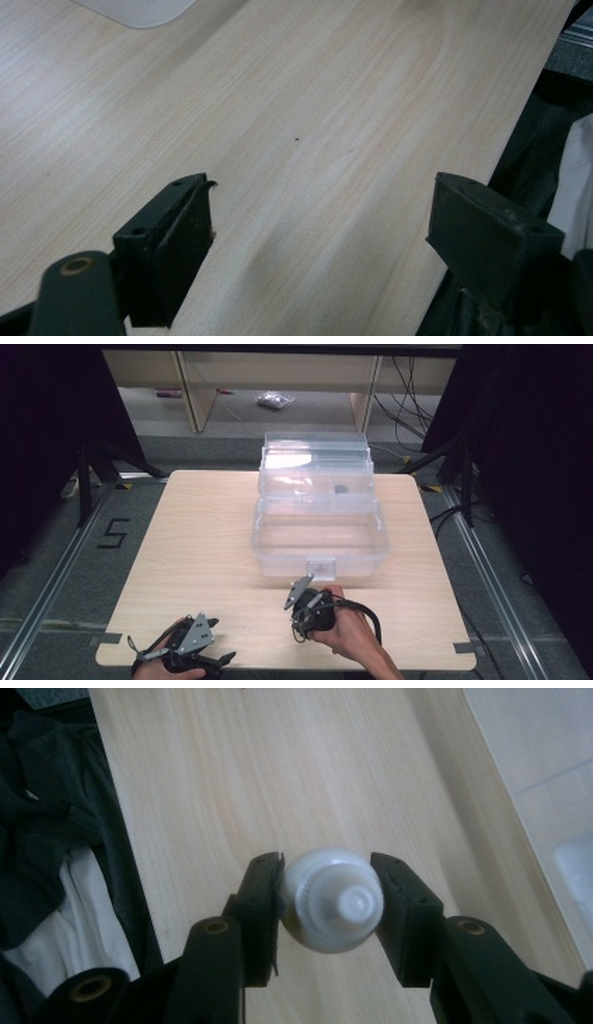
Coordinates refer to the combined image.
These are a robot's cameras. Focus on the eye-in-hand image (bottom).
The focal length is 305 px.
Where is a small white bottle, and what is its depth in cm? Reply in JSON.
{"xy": [332, 901], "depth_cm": 7.8}
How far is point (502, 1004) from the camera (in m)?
0.049
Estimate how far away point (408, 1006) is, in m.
0.158
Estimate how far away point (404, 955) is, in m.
0.077
